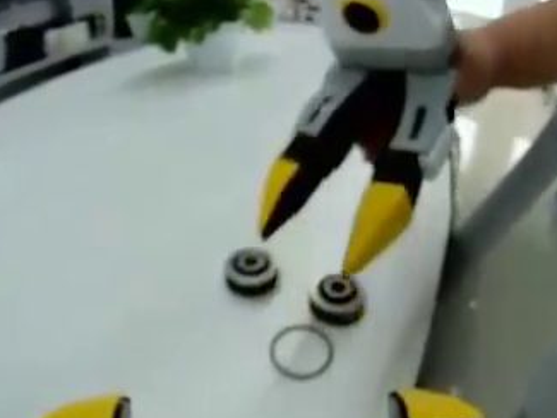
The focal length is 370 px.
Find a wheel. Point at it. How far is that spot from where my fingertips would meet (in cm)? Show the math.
Where the fingertips would meet: pixel (263, 399), depth ≈ 11.6 cm
Wheel: pixel (249, 269), depth ≈ 28.3 cm
Ahead = object depth − fingertip depth = 28.3 − 11.6 = 16.7 cm
Right of the fingertips ≈ -0.6 cm
Down from the fingertips ≈ -2.7 cm
Distance = √(ahead² + right² + down²) = √(16.7² + (-0.6)² + (-2.7)²) = 16.9 cm
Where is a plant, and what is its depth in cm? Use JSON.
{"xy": [196, 0], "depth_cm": 70.3}
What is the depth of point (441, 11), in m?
0.159
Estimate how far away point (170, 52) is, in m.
0.825
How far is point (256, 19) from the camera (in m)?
0.783
